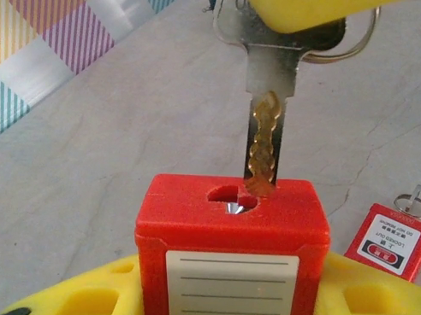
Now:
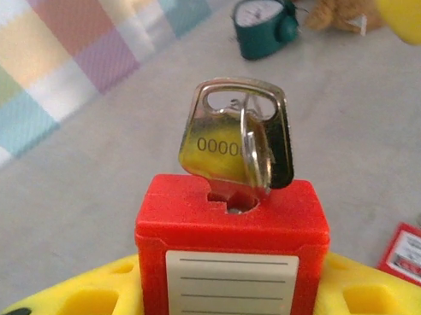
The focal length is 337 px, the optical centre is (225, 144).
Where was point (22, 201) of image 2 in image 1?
out of view
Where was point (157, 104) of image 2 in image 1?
[130, 83]
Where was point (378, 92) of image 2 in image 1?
[361, 60]
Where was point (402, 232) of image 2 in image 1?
[375, 215]
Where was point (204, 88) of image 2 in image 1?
moved
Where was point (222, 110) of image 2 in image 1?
moved
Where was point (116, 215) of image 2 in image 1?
[79, 201]
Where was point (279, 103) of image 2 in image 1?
moved
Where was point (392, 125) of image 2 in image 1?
[374, 95]
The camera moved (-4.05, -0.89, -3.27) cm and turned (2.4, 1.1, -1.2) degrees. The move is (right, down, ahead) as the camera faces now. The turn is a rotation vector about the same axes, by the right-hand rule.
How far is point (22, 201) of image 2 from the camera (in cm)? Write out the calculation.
In image 1: out of view, so can't triangulate
Depth by eye: about 46.5 cm
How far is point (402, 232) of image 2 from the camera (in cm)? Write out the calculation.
In image 1: (375, 215)
Lens distortion: small
Without the rotation = (375, 215) rotated by (-2.4, -1.1, 1.2) degrees = (367, 232)
Shift in x = 367 - 402 = -35 px
Pixels from centre = 367 - 225 = 142 px
Depth = (focal length * move right - pixels from centre * move ahead) / shift = (337 * (-4.05) - 142 * (-3.27)) / (-35) = (-1364.85 - (-464.34)) / (-35) = -900.51 / (-35) = 25.7 cm
